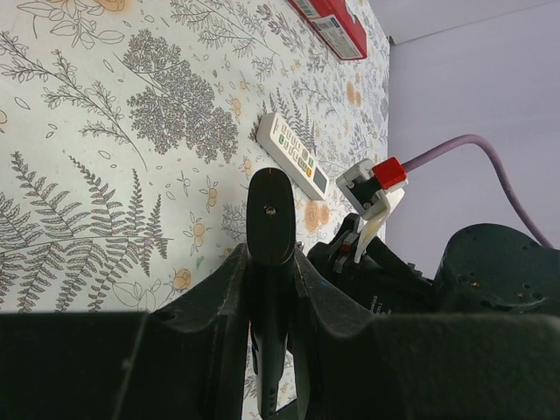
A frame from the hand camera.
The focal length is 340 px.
depth to the surface at (171, 87): 27cm
camera-to-surface at (330, 256) distance: 25cm
the surface at (256, 153) distance to camera: 37cm
